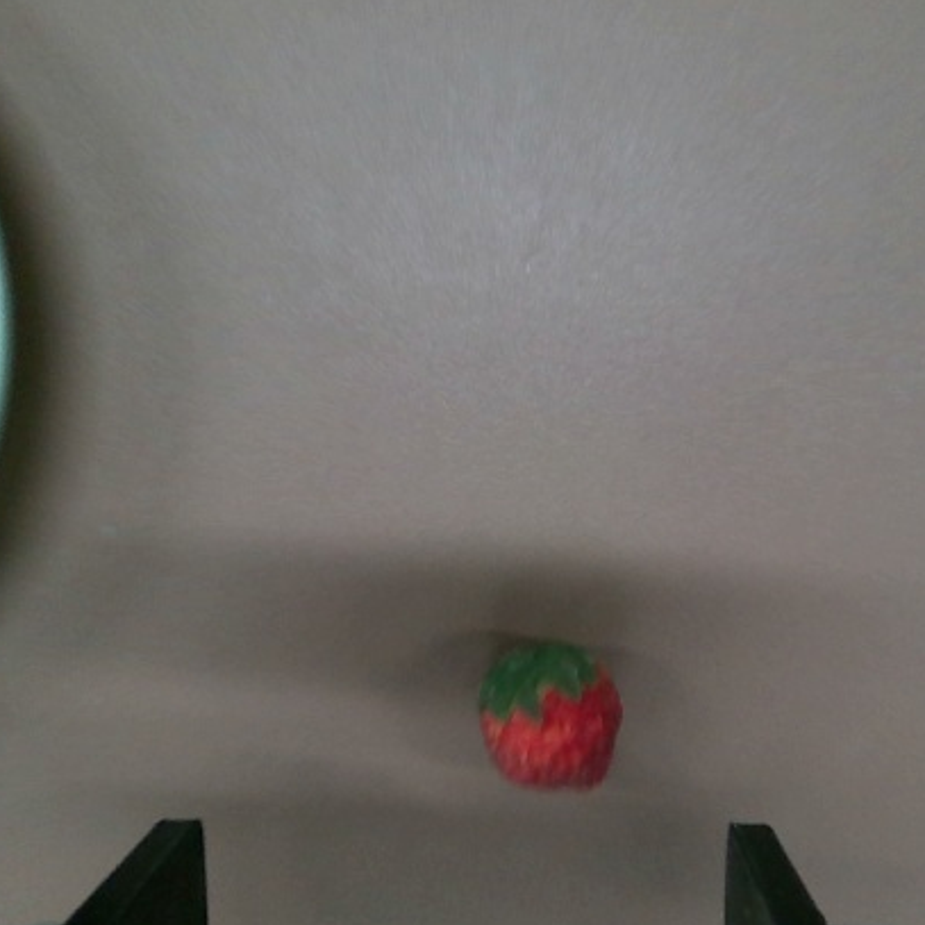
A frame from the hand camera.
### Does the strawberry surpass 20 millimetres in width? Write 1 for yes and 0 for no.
1

